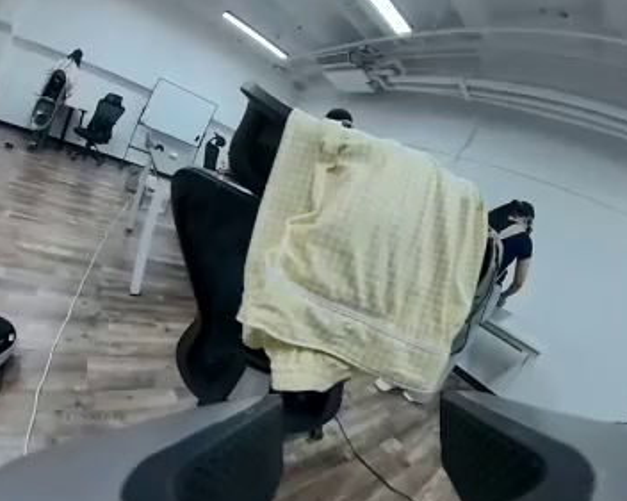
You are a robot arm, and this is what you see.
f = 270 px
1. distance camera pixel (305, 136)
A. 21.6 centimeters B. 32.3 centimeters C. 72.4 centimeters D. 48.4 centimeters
A. 21.6 centimeters
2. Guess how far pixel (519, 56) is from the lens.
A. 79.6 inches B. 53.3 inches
A. 79.6 inches
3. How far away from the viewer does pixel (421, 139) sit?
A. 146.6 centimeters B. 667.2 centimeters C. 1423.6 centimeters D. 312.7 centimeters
D. 312.7 centimeters
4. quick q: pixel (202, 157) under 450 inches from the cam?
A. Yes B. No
A. Yes
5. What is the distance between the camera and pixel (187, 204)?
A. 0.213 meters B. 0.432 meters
B. 0.432 meters
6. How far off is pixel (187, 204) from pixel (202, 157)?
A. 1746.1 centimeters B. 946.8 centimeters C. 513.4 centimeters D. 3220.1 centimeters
C. 513.4 centimeters
